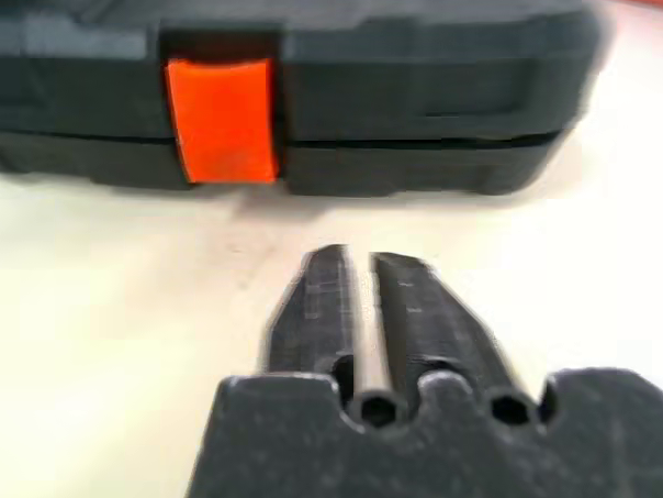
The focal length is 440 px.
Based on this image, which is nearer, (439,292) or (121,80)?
(439,292)

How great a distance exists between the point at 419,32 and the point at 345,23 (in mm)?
18

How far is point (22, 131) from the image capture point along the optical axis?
0.431 feet

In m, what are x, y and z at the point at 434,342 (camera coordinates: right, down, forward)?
(0.016, 0.015, 0.069)

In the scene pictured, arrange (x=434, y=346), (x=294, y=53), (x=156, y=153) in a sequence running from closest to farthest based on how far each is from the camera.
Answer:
(x=434, y=346)
(x=294, y=53)
(x=156, y=153)

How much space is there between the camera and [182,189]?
0.15 meters

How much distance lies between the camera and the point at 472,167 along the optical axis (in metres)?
0.14

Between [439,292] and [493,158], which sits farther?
[493,158]

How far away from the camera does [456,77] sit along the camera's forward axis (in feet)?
0.36

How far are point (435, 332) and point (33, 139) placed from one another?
0.441 feet

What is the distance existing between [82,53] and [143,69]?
16mm

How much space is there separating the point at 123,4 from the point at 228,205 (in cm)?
6.6

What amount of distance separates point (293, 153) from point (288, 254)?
0.03 metres

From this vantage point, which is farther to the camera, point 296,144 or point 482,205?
point 482,205

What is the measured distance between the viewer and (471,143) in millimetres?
129

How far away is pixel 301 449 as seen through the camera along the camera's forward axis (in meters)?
0.05

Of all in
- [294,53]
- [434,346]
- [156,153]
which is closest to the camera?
[434,346]

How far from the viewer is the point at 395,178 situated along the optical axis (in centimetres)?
14.1

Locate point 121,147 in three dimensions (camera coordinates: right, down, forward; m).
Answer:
(-0.063, -0.030, 0.130)

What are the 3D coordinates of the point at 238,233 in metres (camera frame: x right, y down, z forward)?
(-0.031, -0.005, 0.147)

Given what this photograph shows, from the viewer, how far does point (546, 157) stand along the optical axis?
0.444 feet

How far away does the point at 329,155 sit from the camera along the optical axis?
0.13 meters
